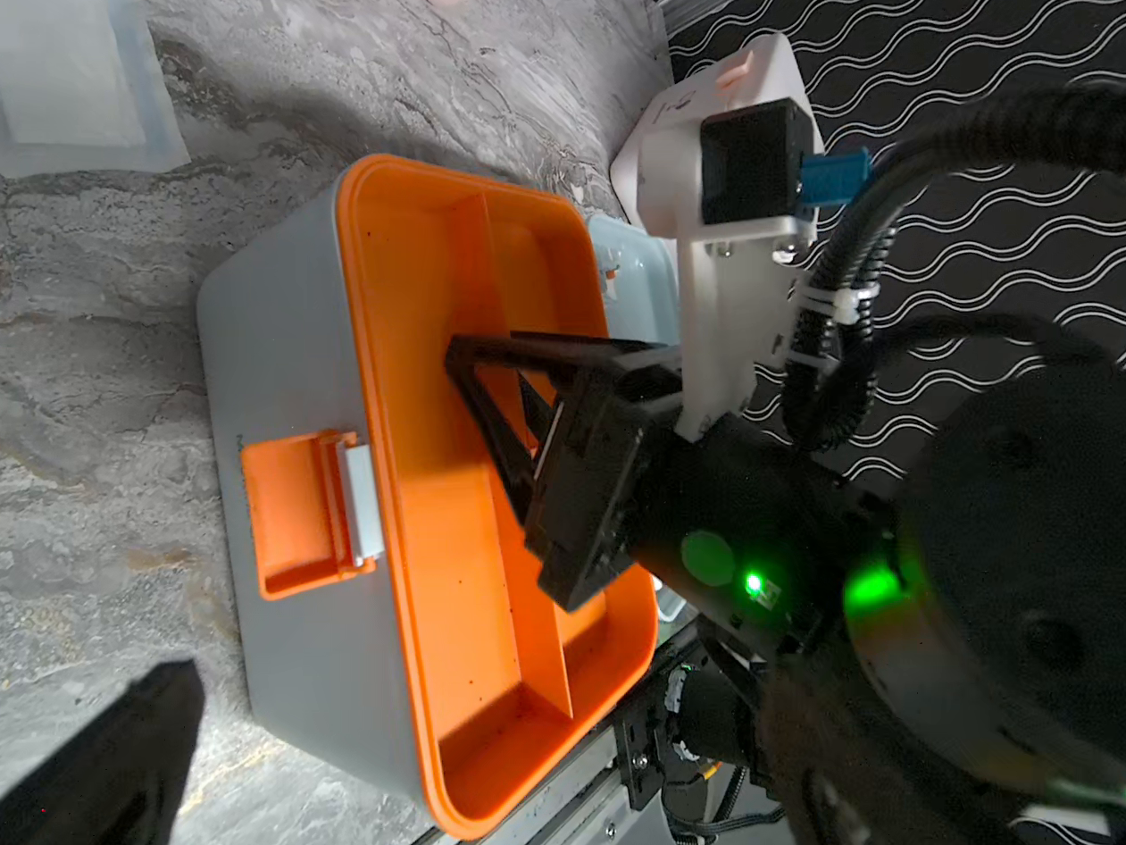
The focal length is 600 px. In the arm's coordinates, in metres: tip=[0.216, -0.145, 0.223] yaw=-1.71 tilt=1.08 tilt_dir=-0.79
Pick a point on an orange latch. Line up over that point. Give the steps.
Orange latch: pixel (295, 512)
Where the gripper would land: (77, 621)
Gap right in the picture ≈ 0.021 m
Gap up in the picture ≈ 0.033 m
Picture right, in the arm's axes = (cos(yaw), sin(yaw)) = (cos(-1.71), sin(-1.71)) = (-0.139, -0.990)
Picture up, in the arm's axes = (-sin(yaw), cos(yaw)) = (0.990, -0.139)
Move = gap right × picture right + gap up × picture up = 0.021 × (-0.139, -0.990) + 0.033 × (0.990, -0.139) = (0.030, -0.025) m
Target = tip + move = (0.216, -0.145) + (0.030, -0.025) = (0.246, -0.170) m
Length of the move = √(0.030² + (-0.025)²) = 0.039 m
Already lined up (within 0.02 m)? 0.039 ≥ 0.02, so no
